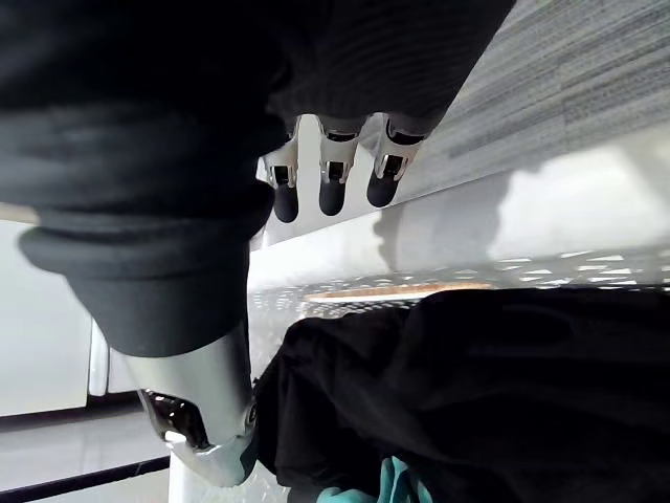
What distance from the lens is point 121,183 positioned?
4.9 centimetres

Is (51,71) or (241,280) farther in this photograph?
(241,280)

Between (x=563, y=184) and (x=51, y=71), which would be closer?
(x=51, y=71)

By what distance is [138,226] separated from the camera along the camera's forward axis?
56mm

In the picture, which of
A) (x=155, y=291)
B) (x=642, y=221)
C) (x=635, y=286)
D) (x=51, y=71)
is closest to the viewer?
(x=51, y=71)

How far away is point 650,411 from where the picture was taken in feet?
0.373

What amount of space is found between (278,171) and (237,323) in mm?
93

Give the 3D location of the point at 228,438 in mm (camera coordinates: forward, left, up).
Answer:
(88, 27, -49)

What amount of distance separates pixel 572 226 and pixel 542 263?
0.065 ft

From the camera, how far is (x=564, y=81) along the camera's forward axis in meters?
0.614

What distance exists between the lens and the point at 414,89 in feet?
0.228

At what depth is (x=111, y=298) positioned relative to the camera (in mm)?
65

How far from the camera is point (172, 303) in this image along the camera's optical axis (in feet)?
0.231

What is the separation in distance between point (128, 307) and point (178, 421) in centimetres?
3.5

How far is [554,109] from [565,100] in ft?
0.077

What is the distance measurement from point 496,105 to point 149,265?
2.742ft

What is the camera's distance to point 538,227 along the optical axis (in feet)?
0.368

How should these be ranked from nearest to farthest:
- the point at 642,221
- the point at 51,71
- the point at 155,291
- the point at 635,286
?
the point at 51,71, the point at 155,291, the point at 642,221, the point at 635,286

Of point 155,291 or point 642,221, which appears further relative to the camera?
point 642,221

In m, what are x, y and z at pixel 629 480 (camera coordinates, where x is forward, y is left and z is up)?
(0.117, -0.117, -0.083)

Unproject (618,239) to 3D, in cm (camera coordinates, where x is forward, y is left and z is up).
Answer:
(9.7, -9.1, 0.8)

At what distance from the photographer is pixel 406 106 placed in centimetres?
7.8
